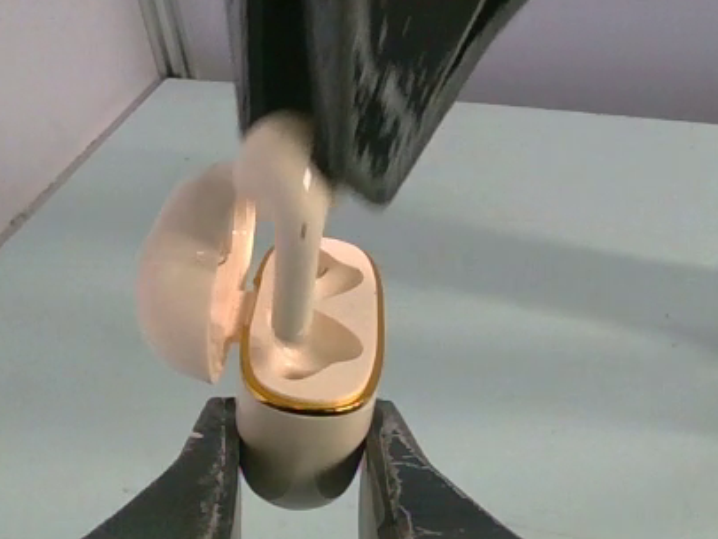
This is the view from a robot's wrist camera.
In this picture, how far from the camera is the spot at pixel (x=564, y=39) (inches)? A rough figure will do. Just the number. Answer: 29
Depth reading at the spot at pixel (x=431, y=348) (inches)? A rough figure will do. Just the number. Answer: 20
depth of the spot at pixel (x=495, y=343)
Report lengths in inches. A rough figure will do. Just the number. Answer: 20
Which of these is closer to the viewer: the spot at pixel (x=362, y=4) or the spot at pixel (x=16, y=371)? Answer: spot at pixel (x=362, y=4)
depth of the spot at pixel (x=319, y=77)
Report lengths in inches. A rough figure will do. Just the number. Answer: 4
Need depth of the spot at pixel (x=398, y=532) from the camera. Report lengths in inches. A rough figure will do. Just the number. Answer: 3
